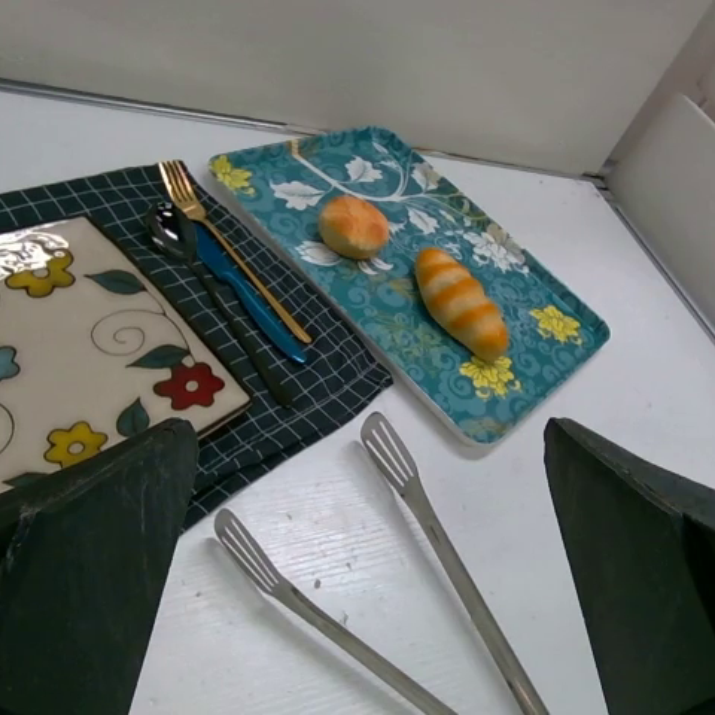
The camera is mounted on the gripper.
How far must I push the gripper forward so the fingertips line up with the plate at (46, 343), in centimetres?
16.8
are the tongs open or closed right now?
open, arms apart
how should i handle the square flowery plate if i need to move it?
hold it by its edges and set it down gently so it doesn't chip.
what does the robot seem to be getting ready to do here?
pick up bread with tongs
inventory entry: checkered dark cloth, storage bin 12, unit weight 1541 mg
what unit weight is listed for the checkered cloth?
the listed unit weight is 1541 mg.
